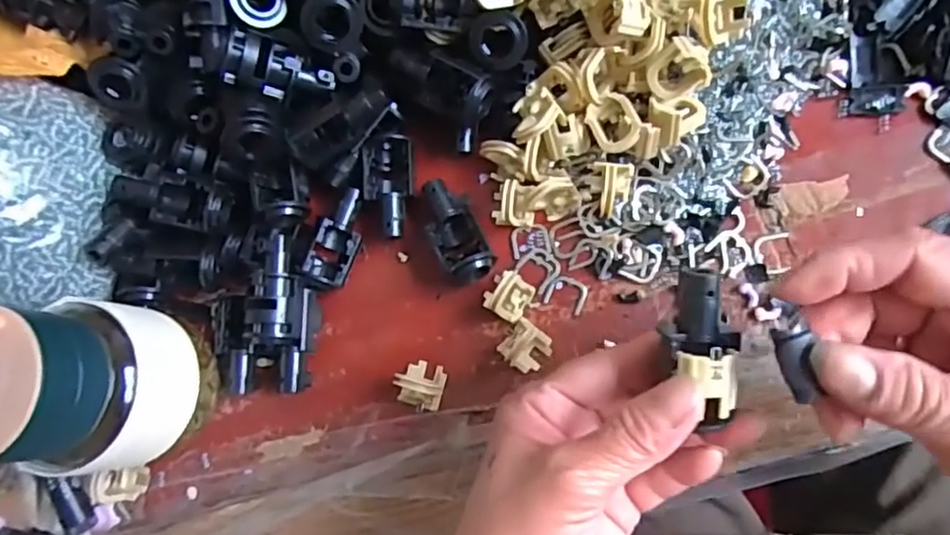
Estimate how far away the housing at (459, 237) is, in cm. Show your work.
Opposite edges: (427, 181), (478, 280)
True span: about 5.5 cm
Apparent span = sqrt((478 - 427)^2 + (280 - 181)^2) = 111 px
Focal length: about 630 px
Distance = focal length * true span / apparent span = 630 * 5.5 / 111 = 31.2 cm
